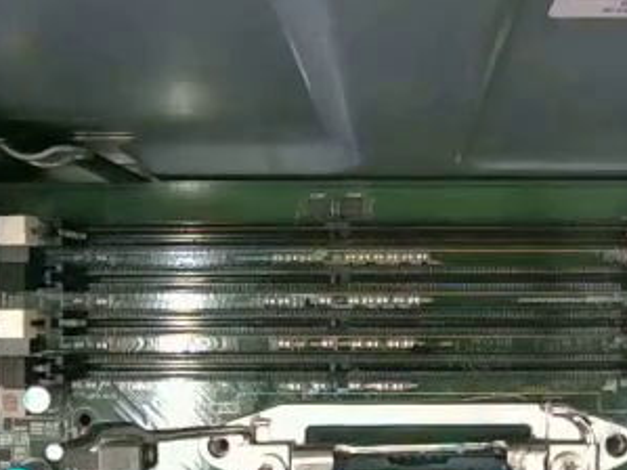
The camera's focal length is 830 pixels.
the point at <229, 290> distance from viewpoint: 20.1 cm
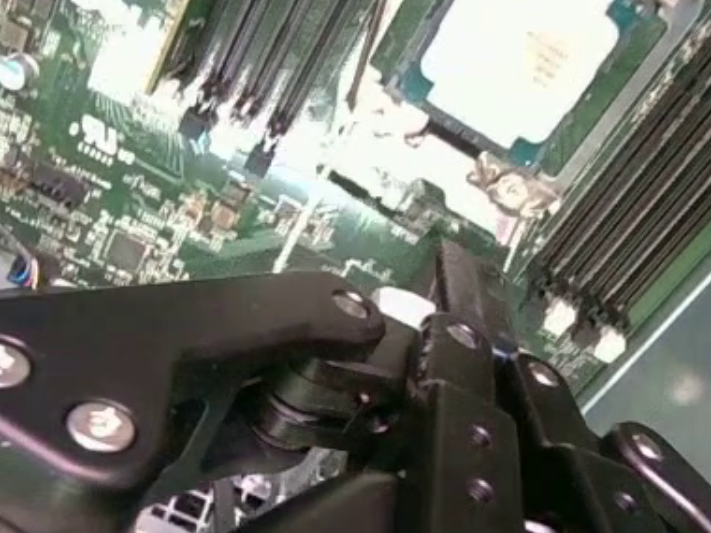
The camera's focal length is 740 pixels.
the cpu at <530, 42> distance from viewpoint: 20.5 cm
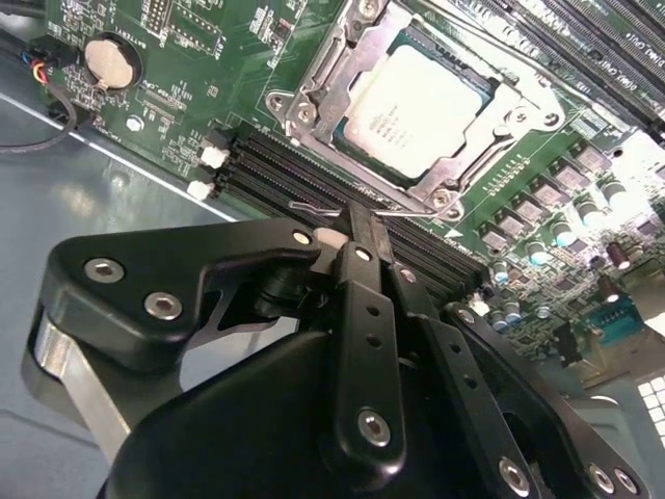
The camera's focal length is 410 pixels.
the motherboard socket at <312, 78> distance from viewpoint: 16.0 cm
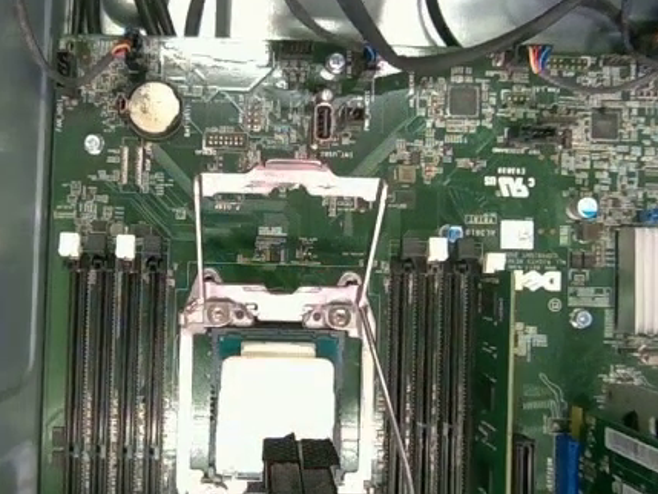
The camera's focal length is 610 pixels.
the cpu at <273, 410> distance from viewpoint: 23.3 cm
